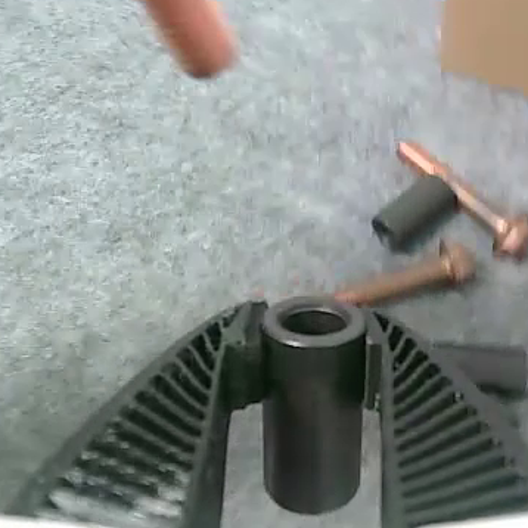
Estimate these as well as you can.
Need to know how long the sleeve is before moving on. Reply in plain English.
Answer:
Estimated 4.3 cm.
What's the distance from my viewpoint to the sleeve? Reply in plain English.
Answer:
It's 12.4 cm away.
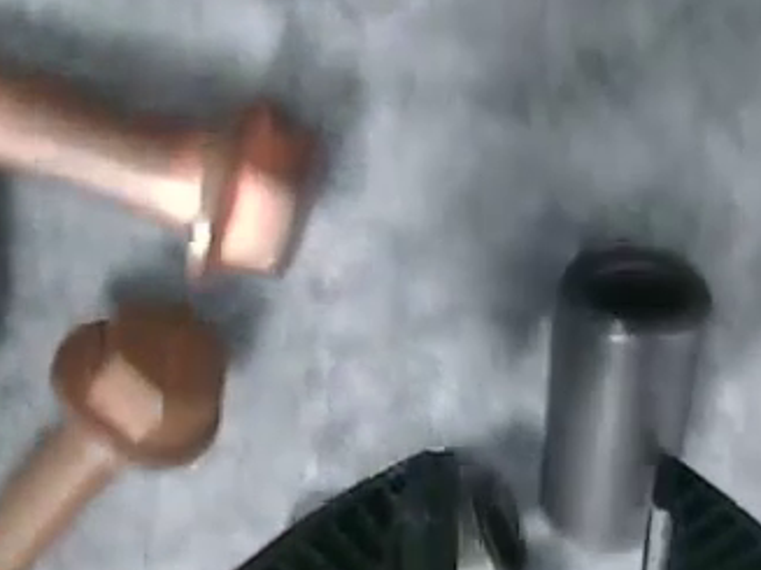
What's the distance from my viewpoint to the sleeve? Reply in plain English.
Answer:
It's 12.4 cm away.
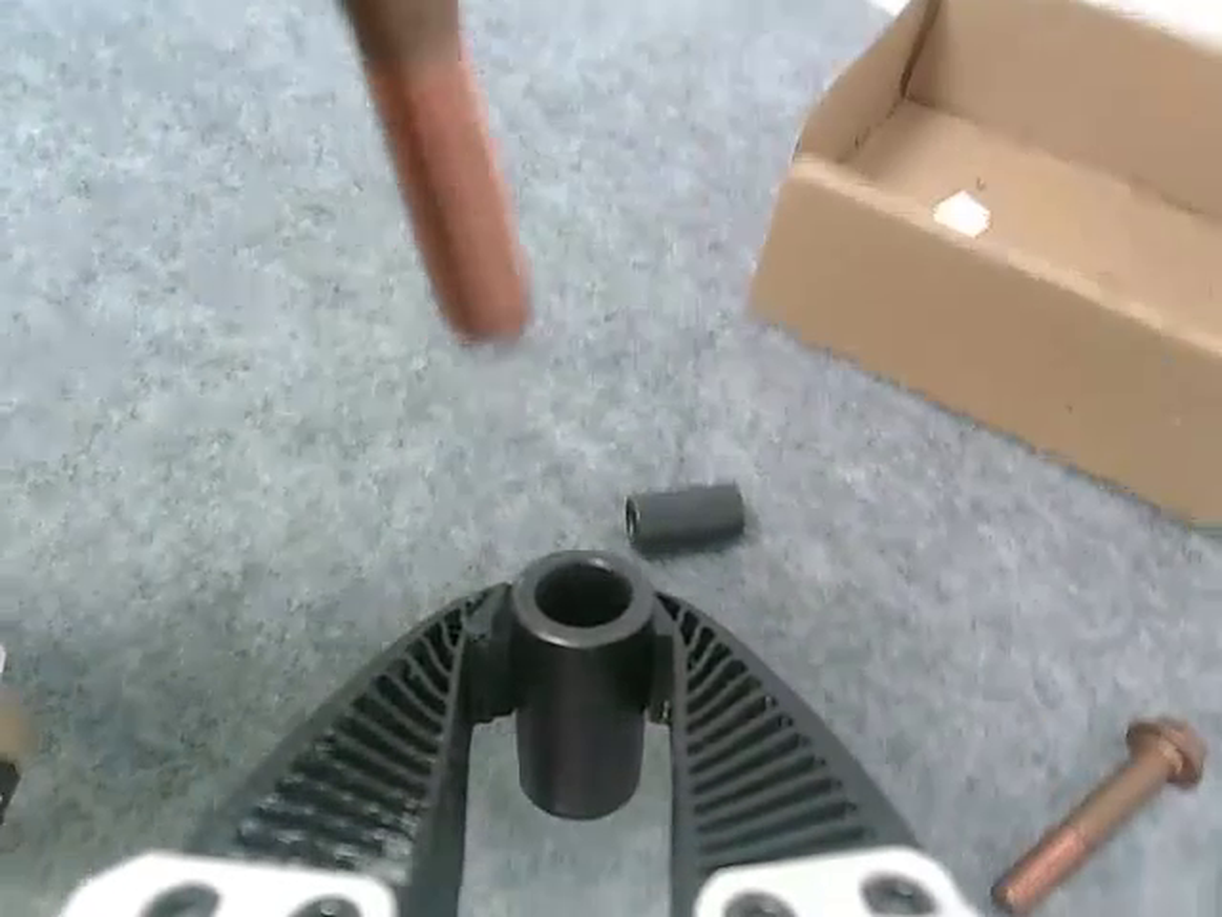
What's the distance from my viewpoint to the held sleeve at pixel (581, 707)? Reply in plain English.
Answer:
It's 11.8 cm away.
